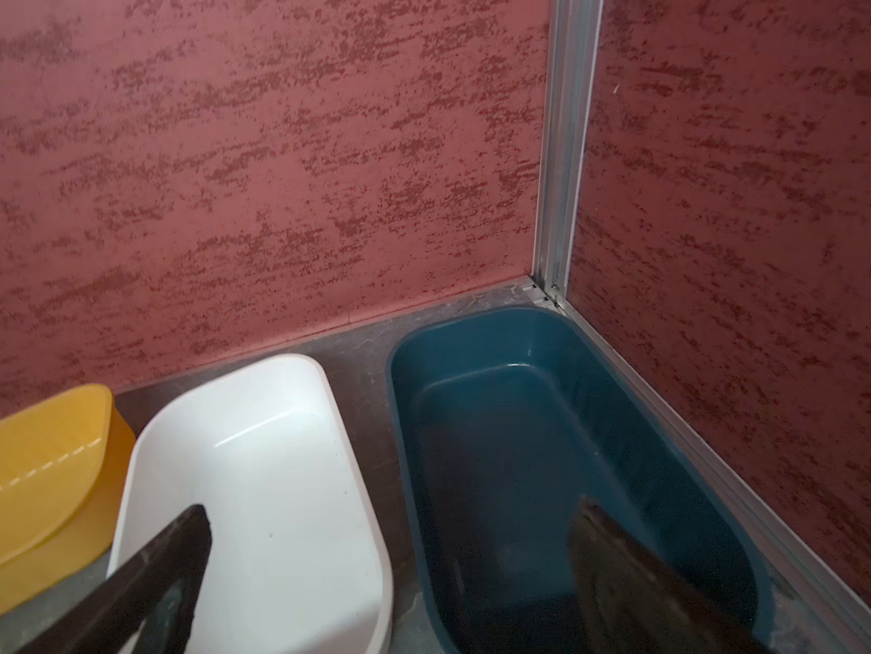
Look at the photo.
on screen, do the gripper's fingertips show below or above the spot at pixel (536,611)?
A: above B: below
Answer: A
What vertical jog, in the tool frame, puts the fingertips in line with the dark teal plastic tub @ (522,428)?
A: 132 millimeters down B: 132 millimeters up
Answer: A
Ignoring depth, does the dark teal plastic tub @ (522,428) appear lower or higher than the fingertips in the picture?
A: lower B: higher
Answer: B
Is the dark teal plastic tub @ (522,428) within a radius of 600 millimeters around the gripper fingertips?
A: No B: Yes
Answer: B
